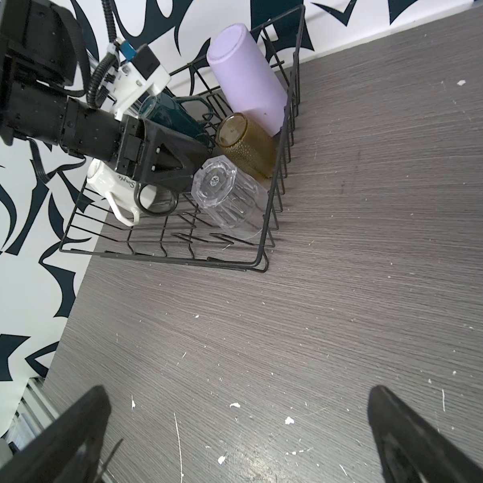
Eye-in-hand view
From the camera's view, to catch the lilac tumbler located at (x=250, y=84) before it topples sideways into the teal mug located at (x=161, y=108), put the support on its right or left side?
Left.
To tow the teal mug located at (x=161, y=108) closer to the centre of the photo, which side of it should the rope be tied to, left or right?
Right.
